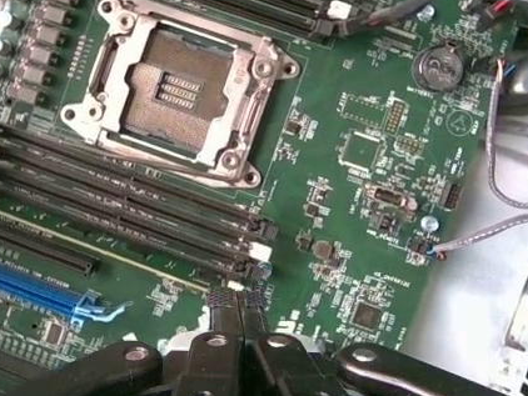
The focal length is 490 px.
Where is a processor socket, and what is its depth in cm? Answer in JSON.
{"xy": [183, 81], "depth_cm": 24.0}
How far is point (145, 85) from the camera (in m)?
0.241
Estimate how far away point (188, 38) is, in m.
0.240
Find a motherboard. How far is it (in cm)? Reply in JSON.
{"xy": [133, 131], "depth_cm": 24.2}
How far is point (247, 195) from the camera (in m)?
0.241
